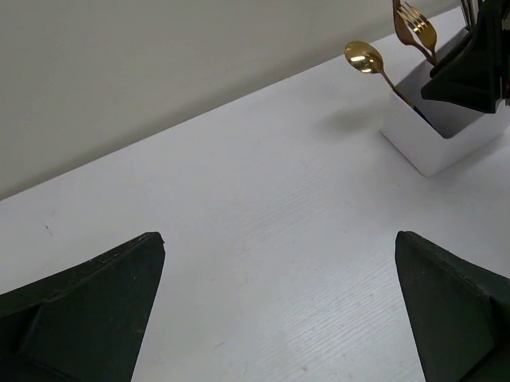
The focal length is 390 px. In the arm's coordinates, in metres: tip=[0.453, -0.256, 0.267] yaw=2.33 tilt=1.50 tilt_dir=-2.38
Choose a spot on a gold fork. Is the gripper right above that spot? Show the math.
Gold fork: at (416, 21)
Spot straight below the gripper: (281, 372)
Offset right in the picture ≈ 0.140 m
Offset up in the picture ≈ 0.316 m
Picture right, in the arm's axes = (cos(yaw), sin(yaw)) = (cos(2.33), sin(2.33)) = (-0.688, 0.725)
Picture up, in the arm's axes = (-sin(yaw), cos(yaw)) = (-0.725, -0.688)
Move = offset right × picture right + offset up × picture up = 0.140 × (-0.688, 0.725) + 0.316 × (-0.725, -0.688) = (-0.325, -0.116) m
Target = tip + move = (0.453, -0.256) + (-0.325, -0.116) = (0.128, -0.372) m
Distance to move = √((-0.325)² + (-0.116)²) = 0.345 m
Lined up (within 0.02 m)? 0.345 ≥ 0.02, so no
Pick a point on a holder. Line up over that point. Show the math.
Holder: at (456, 131)
Spot straight below the gripper: (281, 372)
Offset right in the picture ≈ 0.195 m
Offset up in the picture ≈ 0.240 m
Picture right, in the arm's axes = (cos(yaw), sin(yaw)) = (cos(2.33), sin(2.33)) = (-0.688, 0.725)
Picture up, in the arm's axes = (-sin(yaw), cos(yaw)) = (-0.725, -0.688)
Move = offset right × picture right + offset up × picture up = 0.195 × (-0.688, 0.725) + 0.240 × (-0.725, -0.688) = (-0.308, -0.024) m
Target = tip + move = (0.453, -0.256) + (-0.308, -0.024) = (0.145, -0.280) m
Distance to move = √((-0.308)² + (-0.024)²) = 0.309 m
Already lined up (within 0.02 m)? 0.309 ≥ 0.02, so no
